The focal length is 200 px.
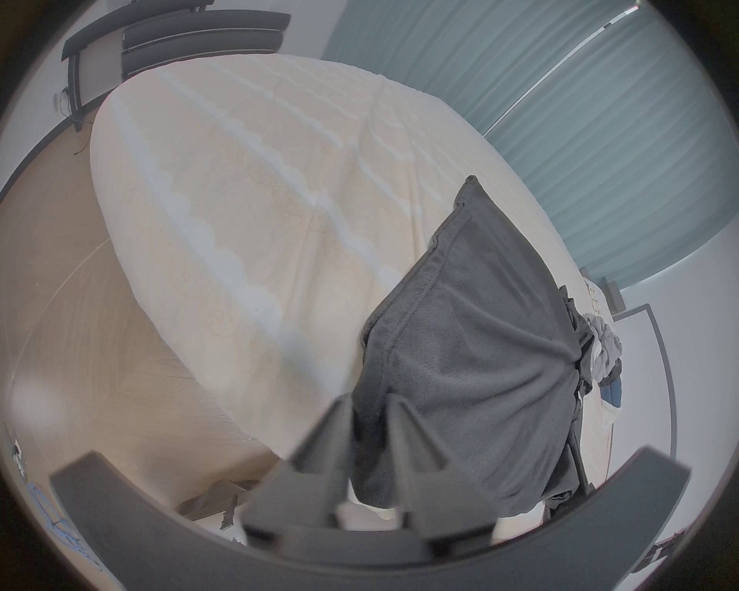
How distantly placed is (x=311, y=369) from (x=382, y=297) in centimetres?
5.9

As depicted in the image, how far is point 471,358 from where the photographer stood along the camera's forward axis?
0.14 m

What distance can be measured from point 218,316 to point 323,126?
0.20 m

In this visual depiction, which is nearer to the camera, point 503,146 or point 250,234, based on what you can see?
point 250,234

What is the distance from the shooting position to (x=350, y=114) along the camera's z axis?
196mm

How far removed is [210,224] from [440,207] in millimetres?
206

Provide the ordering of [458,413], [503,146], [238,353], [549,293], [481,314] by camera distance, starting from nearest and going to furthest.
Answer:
[238,353] < [458,413] < [481,314] < [549,293] < [503,146]

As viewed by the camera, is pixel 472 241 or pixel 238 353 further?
pixel 472 241

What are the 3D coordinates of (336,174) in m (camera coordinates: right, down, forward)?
(-0.025, -0.094, 0.141)

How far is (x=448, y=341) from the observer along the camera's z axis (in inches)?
5.09

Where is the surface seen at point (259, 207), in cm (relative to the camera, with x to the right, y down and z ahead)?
(-6.5, -5.3, 10.6)

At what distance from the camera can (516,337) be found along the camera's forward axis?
0.18 meters

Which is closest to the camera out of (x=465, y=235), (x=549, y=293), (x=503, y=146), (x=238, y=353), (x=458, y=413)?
(x=238, y=353)

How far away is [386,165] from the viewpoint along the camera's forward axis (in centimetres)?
18.1

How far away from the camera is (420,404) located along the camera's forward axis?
3.86 inches

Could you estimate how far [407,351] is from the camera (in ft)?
0.37

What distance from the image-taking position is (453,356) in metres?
0.13

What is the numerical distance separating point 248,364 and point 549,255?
2.234 feet

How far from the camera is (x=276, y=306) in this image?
9.4cm

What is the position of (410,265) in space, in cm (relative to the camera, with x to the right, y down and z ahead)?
(3.1, -2.2, 14.3)

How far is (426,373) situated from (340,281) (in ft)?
0.24

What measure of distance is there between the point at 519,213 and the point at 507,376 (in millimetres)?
463

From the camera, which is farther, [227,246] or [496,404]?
[496,404]
